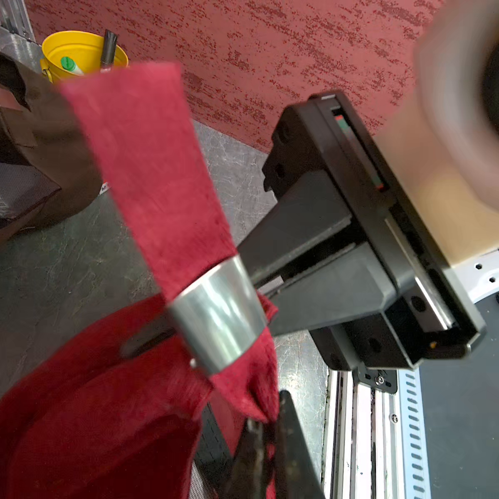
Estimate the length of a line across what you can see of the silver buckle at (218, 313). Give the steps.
True size ≈ 2.2 cm
Edge pixels: (200, 277), (240, 356)
Size in pixels = √((240 − 200)² + (356 − 277)²) = 89 px
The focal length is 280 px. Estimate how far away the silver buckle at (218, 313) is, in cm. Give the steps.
Depth = focal length × true size ÷ size in pixels = 280 × 2.2 ÷ 89 = 6.9 cm
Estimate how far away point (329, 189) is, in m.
0.099
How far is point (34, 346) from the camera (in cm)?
29.6
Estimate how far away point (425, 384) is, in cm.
44.6
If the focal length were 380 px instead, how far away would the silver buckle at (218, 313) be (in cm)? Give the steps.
Depth = focal length × true size ÷ size in pixels = 380 × 2.2 ÷ 89 = 9.4 cm
